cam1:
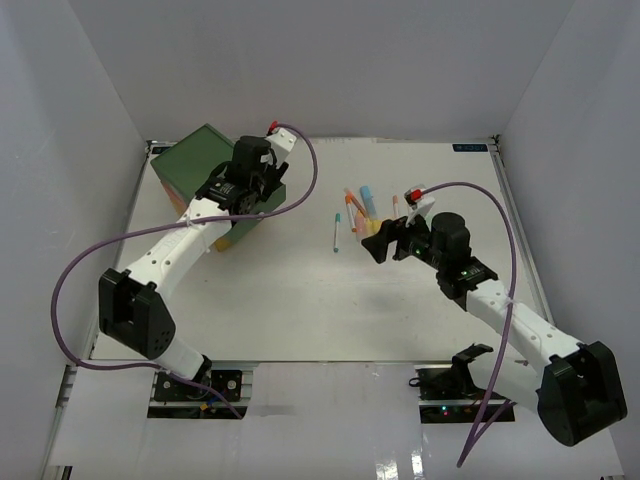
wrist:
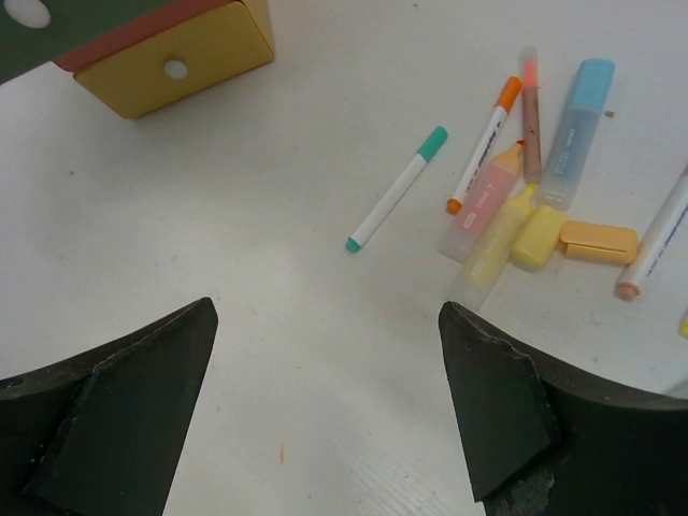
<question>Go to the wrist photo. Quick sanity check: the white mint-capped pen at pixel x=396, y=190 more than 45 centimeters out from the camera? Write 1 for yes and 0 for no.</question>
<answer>0</answer>
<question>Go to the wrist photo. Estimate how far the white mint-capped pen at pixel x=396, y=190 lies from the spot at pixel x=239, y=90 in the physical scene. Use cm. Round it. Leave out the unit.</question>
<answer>22</answer>
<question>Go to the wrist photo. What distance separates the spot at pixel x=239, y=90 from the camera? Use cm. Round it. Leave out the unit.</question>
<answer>43</answer>
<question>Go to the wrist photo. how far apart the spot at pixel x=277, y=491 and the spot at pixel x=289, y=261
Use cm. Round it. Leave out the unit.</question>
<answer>17</answer>
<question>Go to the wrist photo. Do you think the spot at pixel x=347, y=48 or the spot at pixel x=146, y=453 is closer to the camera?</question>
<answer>spot at pixel x=146, y=453</answer>
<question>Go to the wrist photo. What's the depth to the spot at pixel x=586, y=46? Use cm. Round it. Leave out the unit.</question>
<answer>33</answer>
